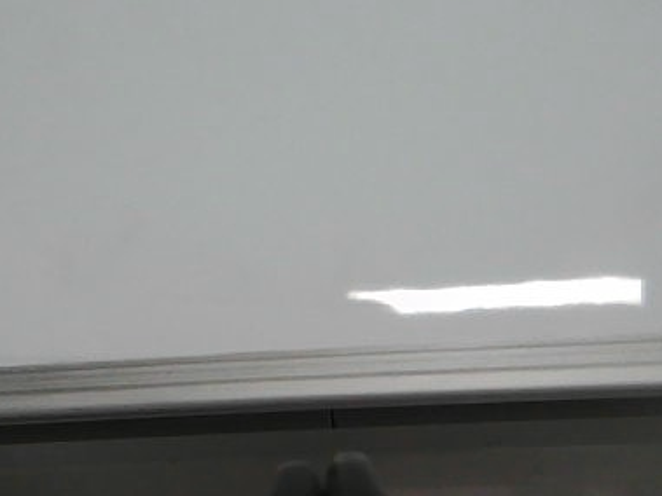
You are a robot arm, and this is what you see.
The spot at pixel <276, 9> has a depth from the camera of 32.0 cm.
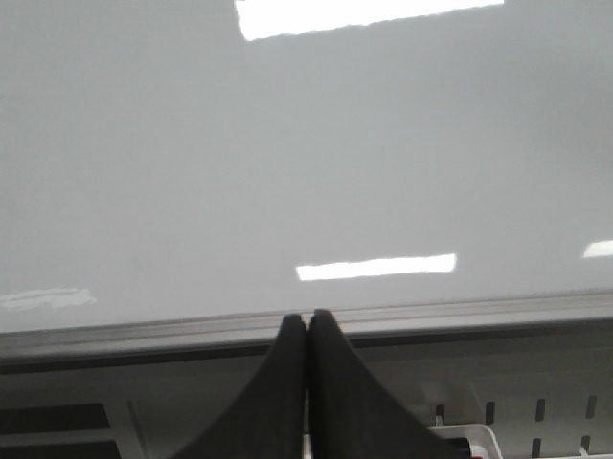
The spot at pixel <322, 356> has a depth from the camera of 9.1 cm.
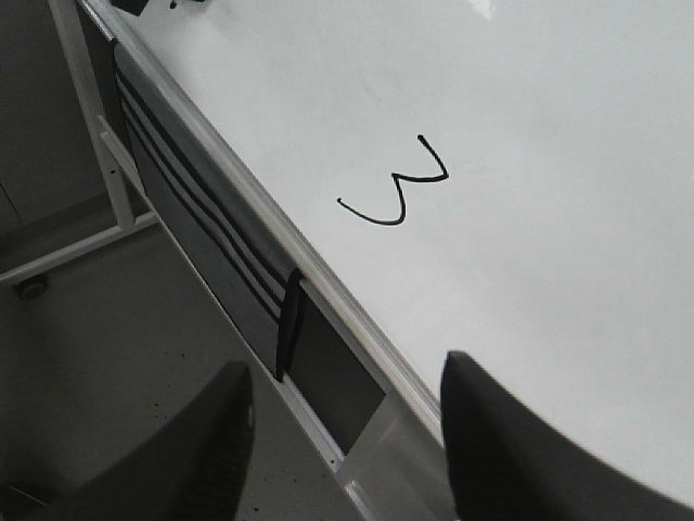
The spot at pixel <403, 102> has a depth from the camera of 33.9 cm.
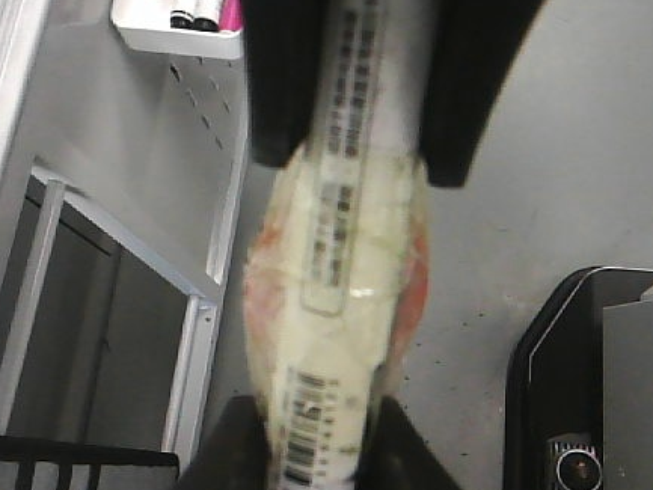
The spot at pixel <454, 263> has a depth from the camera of 108.3 cm.
